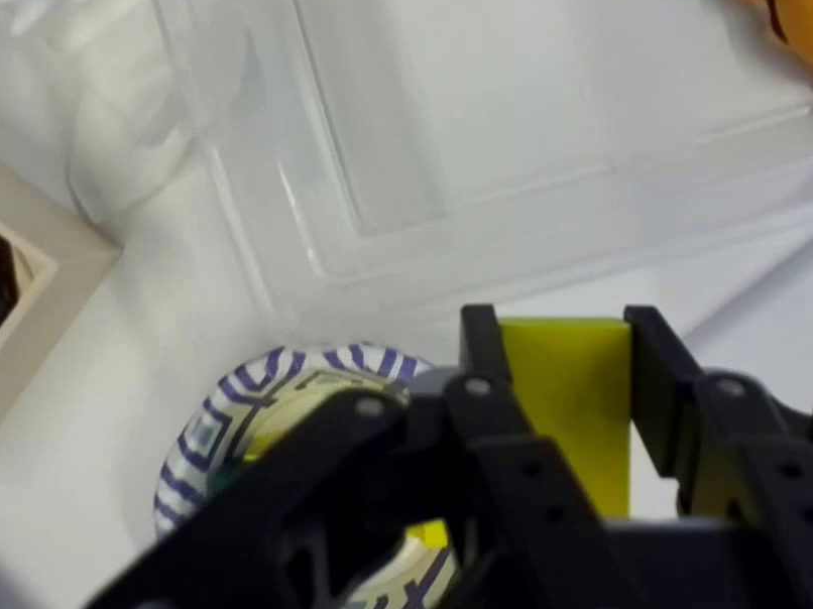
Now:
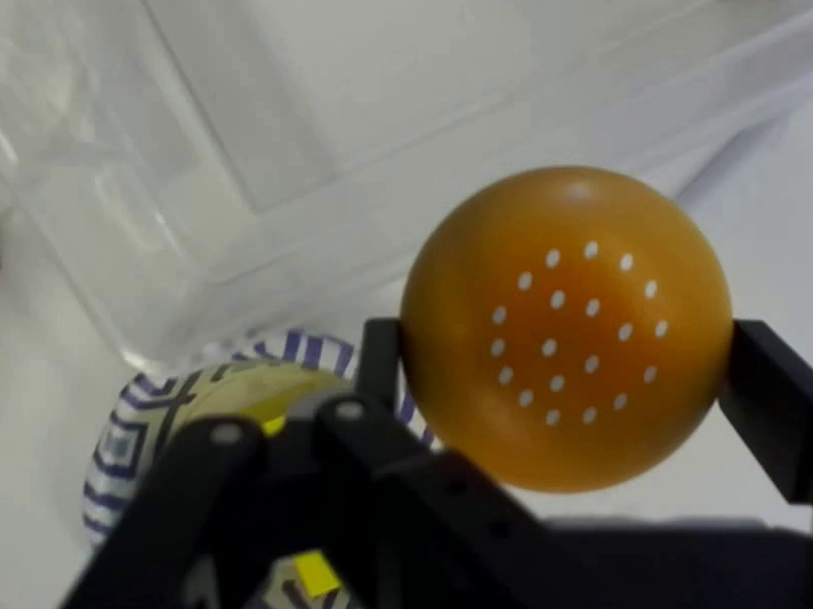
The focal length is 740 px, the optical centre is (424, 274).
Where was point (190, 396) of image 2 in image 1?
[272, 400]
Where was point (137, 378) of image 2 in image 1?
[238, 370]
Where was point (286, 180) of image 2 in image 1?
[399, 211]
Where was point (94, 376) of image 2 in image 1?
[179, 371]
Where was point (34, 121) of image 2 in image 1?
[186, 122]
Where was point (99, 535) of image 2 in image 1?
[167, 518]
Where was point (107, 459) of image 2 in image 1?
[191, 445]
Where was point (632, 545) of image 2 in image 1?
on the gripper
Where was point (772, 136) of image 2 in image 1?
out of view
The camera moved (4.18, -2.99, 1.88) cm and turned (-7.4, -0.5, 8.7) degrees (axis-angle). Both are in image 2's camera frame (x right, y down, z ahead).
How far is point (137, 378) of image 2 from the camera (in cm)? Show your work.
Same point in image 1: (238, 370)
Lens distortion: small
Corrected for the turn = (238, 370) rotated by (7.4, 0.5, -8.7) degrees = (256, 300)
Parallax in x = 256 - 137 = 119 px
Pixels from centre = 256 - 424 = -168 px
Depth = (focal length × move right - pixels from centre × move ahead) / parallax = (740 × 4.18 - (-168) × 1.88) / 119 = (3093.2 - (-315.84)) / 119 = 3409.04 / 119 = 28.6 cm
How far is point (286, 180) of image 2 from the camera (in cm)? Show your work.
Same point in image 1: (399, 211)
Lens distortion: small
Corrected for the turn = (399, 211) rotated by (7.4, 0.5, -8.7) degrees = (388, 118)
Parallax in x = 388 - 286 = 102 px
Pixels from centre = 388 - 424 = -36 px
Depth = (focal length × move right - pixels from centre × move ahead) / parallax = (740 × 4.18 - (-36) × 1.88) / 102 = (3093.2 - (-67.68)) / 102 = 3160.88 / 102 = 31.0 cm
